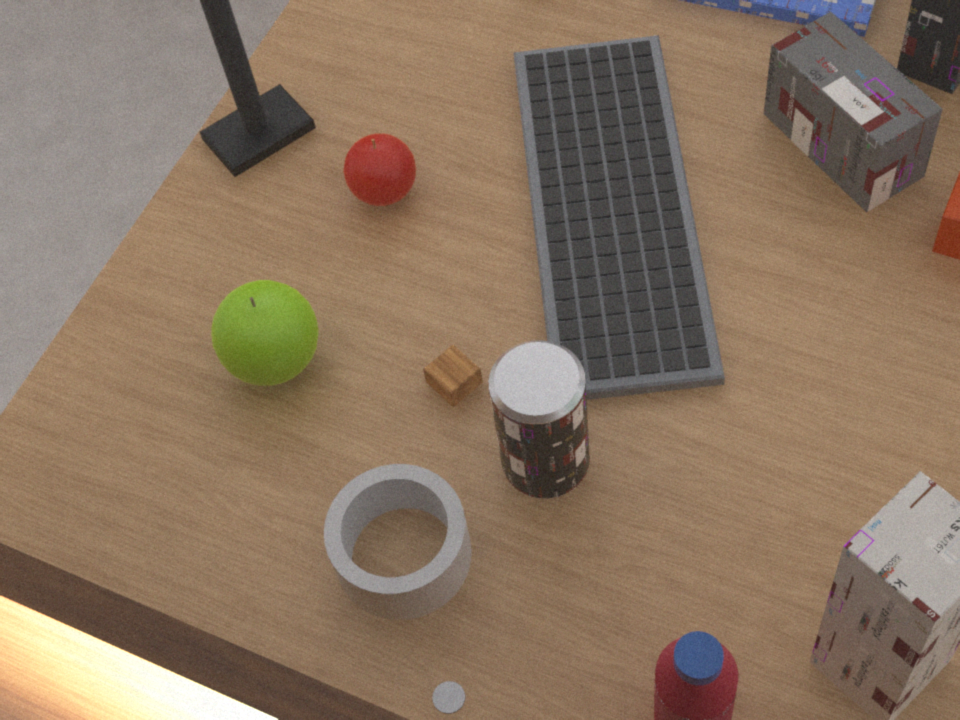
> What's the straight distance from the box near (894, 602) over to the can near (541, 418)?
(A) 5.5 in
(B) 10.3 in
B
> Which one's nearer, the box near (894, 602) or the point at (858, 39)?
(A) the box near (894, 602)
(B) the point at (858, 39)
A
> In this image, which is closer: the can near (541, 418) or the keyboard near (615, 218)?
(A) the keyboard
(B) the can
B
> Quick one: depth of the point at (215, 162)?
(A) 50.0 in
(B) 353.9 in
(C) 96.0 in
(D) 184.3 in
A
